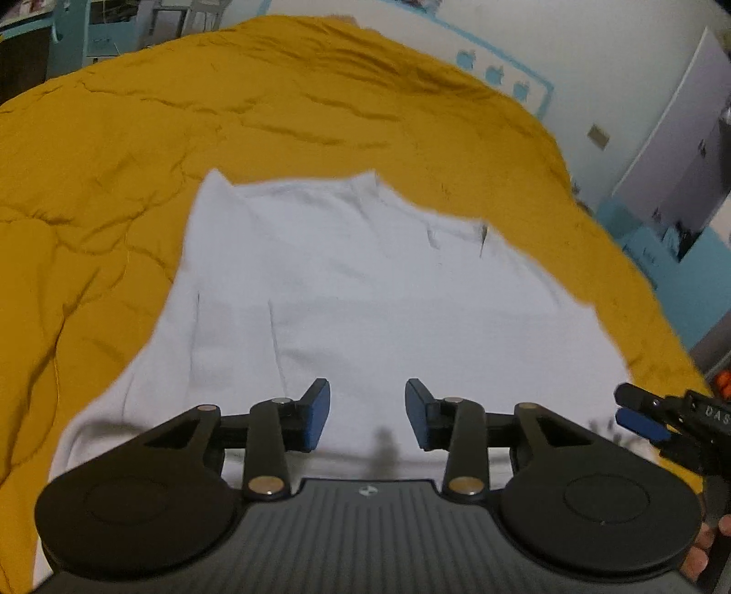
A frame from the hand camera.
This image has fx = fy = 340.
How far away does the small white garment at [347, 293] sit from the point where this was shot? 10.0 inches or so.
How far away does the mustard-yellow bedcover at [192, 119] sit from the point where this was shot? 15.2 inches or so.
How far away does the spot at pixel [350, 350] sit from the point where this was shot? 8.6 inches or so.
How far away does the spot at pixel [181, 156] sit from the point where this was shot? 12.2 inches or so.
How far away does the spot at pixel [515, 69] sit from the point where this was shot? 54.7 inches or so.
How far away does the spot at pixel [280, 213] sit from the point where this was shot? 11.4 inches or so.
